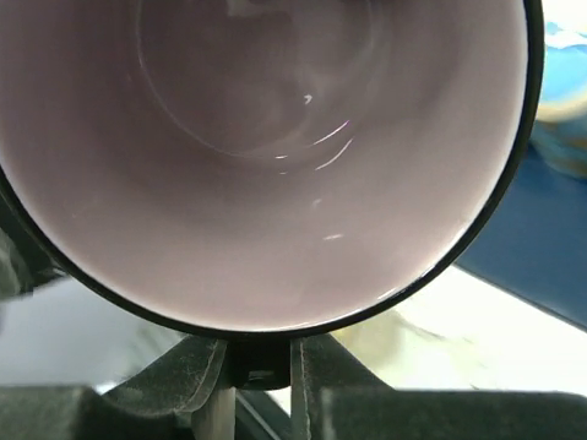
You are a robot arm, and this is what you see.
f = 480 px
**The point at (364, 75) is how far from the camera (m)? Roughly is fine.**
0.14 m

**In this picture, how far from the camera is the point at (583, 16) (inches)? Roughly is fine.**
20 in

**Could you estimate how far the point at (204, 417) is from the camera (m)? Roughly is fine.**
0.07 m

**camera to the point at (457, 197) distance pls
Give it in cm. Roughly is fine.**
10 cm

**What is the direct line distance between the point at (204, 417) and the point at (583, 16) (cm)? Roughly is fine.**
60 cm

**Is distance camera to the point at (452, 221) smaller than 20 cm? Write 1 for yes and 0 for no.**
1

